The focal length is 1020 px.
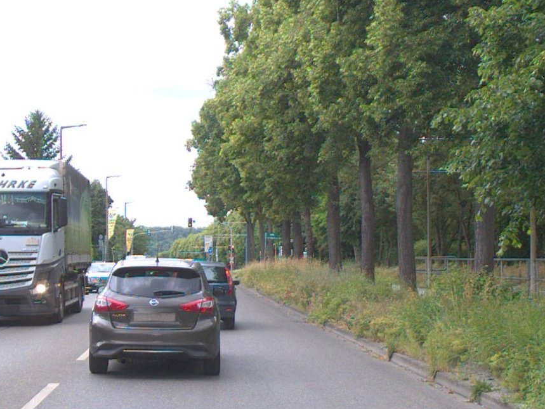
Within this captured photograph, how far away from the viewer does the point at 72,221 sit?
27.1 m

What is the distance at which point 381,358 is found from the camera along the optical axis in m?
16.8

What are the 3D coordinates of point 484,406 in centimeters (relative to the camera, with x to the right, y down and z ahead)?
(233, 212, 1130)

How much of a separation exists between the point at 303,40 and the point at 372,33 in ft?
22.4

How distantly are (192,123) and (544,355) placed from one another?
51.3m

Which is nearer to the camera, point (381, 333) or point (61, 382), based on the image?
point (61, 382)

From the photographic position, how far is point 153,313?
12.9m

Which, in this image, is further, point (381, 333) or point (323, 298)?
point (323, 298)

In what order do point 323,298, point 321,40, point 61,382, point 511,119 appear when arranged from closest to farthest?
point 61,382, point 511,119, point 321,40, point 323,298

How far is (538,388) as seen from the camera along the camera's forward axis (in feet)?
33.8

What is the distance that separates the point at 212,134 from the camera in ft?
170

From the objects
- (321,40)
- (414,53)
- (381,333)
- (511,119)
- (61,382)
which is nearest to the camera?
(61,382)

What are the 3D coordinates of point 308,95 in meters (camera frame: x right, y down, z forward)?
(1.00, -2.92, 29.18)

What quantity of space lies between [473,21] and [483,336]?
453 centimetres

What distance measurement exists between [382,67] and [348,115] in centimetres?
277

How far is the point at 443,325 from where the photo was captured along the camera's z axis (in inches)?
586

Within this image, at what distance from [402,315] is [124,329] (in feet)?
19.6

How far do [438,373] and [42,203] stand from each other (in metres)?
13.8

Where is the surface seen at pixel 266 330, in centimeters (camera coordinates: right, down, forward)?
(-13, 270, 2299)

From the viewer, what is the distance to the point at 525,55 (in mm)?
14287

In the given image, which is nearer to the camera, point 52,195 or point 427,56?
point 427,56

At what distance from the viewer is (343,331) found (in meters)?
22.4

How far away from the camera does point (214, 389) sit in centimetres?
1220
